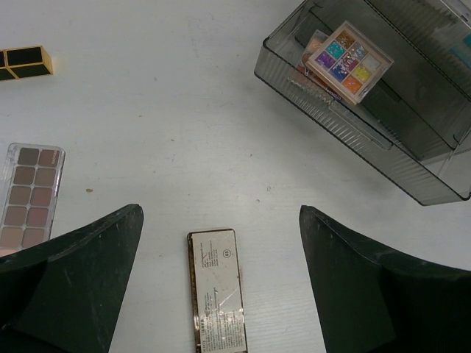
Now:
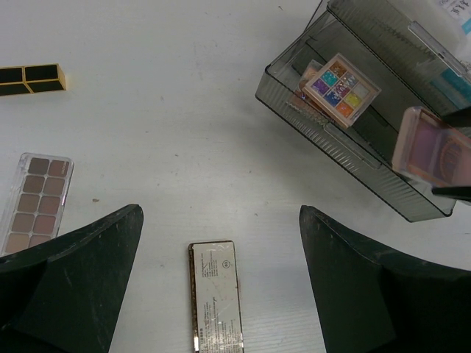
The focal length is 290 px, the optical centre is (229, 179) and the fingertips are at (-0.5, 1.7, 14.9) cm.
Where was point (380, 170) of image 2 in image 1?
[390, 151]
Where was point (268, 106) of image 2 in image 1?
[268, 83]
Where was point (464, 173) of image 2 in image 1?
out of view
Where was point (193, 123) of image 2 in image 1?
[189, 105]
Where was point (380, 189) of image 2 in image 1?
[391, 171]
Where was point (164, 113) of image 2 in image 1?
[158, 95]
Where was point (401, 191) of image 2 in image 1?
[414, 173]
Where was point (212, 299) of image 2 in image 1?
[212, 290]
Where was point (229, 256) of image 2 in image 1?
[229, 245]
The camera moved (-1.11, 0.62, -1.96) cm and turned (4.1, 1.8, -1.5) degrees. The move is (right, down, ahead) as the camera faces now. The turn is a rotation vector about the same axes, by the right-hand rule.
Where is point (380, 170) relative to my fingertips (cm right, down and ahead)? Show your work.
Match in image 1: (390, 151)
Lens distortion: small
With the camera's turn undone = (390, 151) rotated by (-4.1, -1.8, 1.5) degrees = (378, 176)
Parallax in y = 176 - 170 = 6 px, too small to triangulate
Depth by eye ~ 29.8 cm
Right of the camera = (x - centre x) * depth / focal length = (380 - 229) * 29.8 / 290 = 15.5 cm
Down from the camera = (y - centre y) * depth / focal length = (170 - 179) * 29.8 / 290 = -0.9 cm
From the fingertips = (right, down, depth) - fingertips = (15.5, -0.9, 29.8) - (-0.5, 1.7, 14.9) = (16.0, -2.6, 14.9) cm
Between the fingers? no
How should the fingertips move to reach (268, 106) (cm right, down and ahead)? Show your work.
Match in image 1: (268, 83)
Lens distortion: small
With the camera's turn undone = (268, 83) rotated by (-4.1, -1.8, 1.5) degrees = (260, 107)
Parallax in x = 260 - 268 = -8 px, too small to triangulate
Depth by eye ~ 33.9 cm
Right of the camera = (x - centre x) * depth / focal length = (268 - 229) * 33.9 / 290 = 4.6 cm
Down from the camera = (y - centre y) * depth / focal length = (106 - 179) * 33.9 / 290 = -8.5 cm
From the fingertips = (right, down, depth) - fingertips = (4.6, -8.5, 33.9) - (-0.5, 1.7, 14.9) = (5.1, -10.2, 19.0) cm
Between the fingers? no
